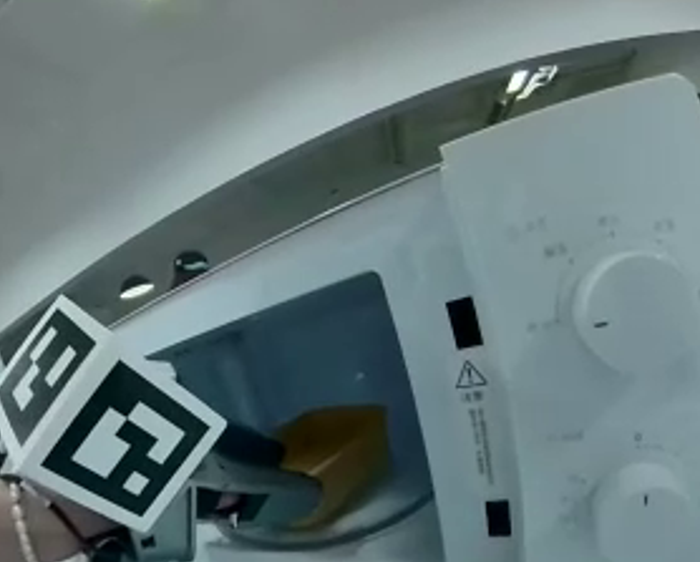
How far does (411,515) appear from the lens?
255 millimetres

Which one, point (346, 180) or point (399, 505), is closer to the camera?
point (399, 505)

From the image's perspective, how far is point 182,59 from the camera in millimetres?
2881

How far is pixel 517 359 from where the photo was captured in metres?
0.144

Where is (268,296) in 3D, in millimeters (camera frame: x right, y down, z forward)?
(-45, 8, 214)

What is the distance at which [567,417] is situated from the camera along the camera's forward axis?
0.449 ft

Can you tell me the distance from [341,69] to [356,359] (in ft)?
9.255

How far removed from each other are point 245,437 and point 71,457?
148mm

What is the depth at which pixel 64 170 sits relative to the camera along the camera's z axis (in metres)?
3.072

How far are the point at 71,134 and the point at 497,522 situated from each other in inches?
165.21

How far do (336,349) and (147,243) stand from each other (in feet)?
11.365

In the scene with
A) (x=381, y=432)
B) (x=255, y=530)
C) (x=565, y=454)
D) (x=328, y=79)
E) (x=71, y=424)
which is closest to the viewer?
(x=71, y=424)

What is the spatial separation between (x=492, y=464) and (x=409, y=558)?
0.310 ft

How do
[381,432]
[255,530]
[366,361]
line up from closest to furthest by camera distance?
[255,530], [381,432], [366,361]

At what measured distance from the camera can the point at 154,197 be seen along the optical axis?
299.5cm

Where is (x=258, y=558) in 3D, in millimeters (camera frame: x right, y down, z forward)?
(-63, 222, 249)

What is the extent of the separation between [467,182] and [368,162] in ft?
15.646

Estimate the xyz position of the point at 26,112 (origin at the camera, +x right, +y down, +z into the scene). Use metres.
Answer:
(-2.724, -1.766, 2.686)

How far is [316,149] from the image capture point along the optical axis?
3029 millimetres

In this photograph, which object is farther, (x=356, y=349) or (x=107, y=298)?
(x=107, y=298)

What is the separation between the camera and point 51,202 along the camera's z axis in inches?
122.83

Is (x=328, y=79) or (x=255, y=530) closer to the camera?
(x=255, y=530)

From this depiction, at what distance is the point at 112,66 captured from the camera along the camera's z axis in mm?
2868
